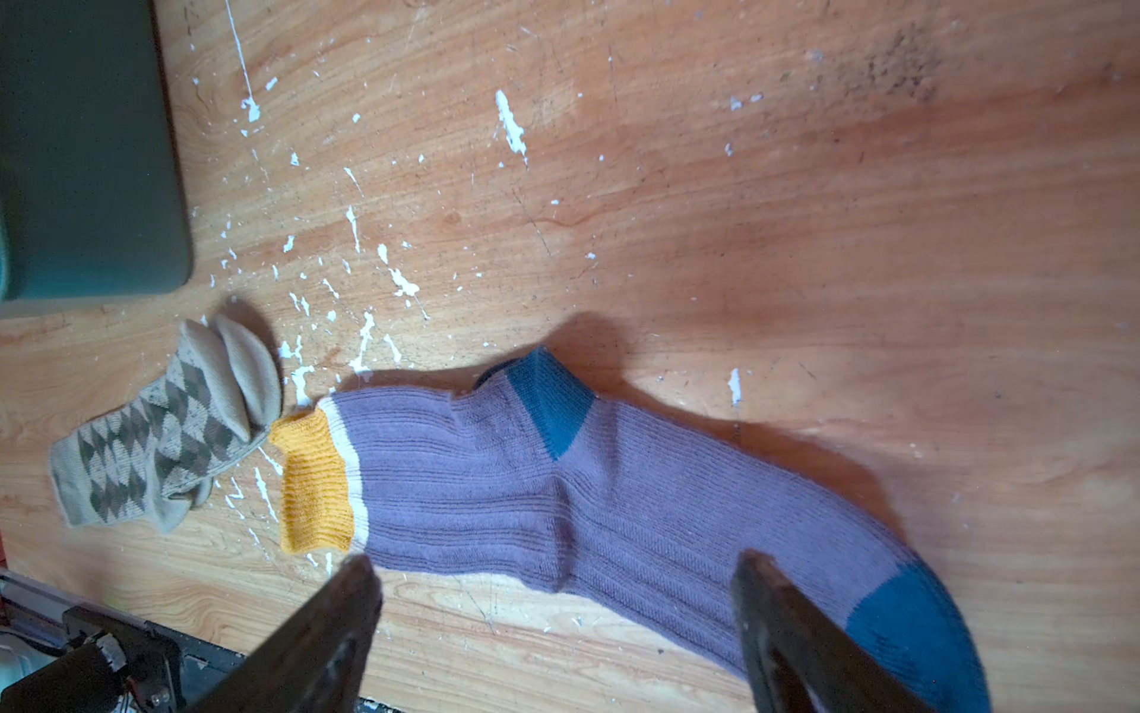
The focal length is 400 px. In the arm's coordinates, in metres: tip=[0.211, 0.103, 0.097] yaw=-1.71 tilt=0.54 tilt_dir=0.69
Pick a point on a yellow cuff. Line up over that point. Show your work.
Yellow cuff: at (314, 488)
Spot straight below the gripper: (628, 458)
Error right in the image ≈ -0.180 m
Error up in the image ≈ -0.041 m
Image right, in the arm's axes = (cos(yaw), sin(yaw)) = (cos(-1.71), sin(-1.71)) = (-0.139, -0.990)
Image up, in the arm's axes = (-sin(yaw), cos(yaw)) = (0.990, -0.139)
Move = error right · image right + error up · image up = -0.180 · (-0.139, -0.990) + (-0.041) · (0.990, -0.139) = (-0.016, 0.184) m
Target = tip + move = (0.211, 0.103) + (-0.016, 0.184) = (0.195, 0.287) m
Distance to move = √((-0.016)² + 0.184²) = 0.185 m
Already lined up (within 0.02 m)? 0.185 ≥ 0.02, so no
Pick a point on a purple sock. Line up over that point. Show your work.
Purple sock: at (528, 479)
Spot straight below the gripper: (628, 458)
Error right in the image ≈ -0.045 m
Error up in the image ≈ -0.015 m
Image right, in the arm's axes = (cos(yaw), sin(yaw)) = (cos(-1.71), sin(-1.71)) = (-0.139, -0.990)
Image up, in the arm's axes = (-sin(yaw), cos(yaw)) = (0.990, -0.139)
Move = error right · image right + error up · image up = -0.045 · (-0.139, -0.990) + (-0.015) · (0.990, -0.139) = (-0.009, 0.047) m
Target = tip + move = (0.211, 0.103) + (-0.009, 0.047) = (0.202, 0.150) m
Distance to move = √((-0.009)² + 0.047²) = 0.048 m
Already lined up (within 0.02 m)? 0.048 ≥ 0.02, so no
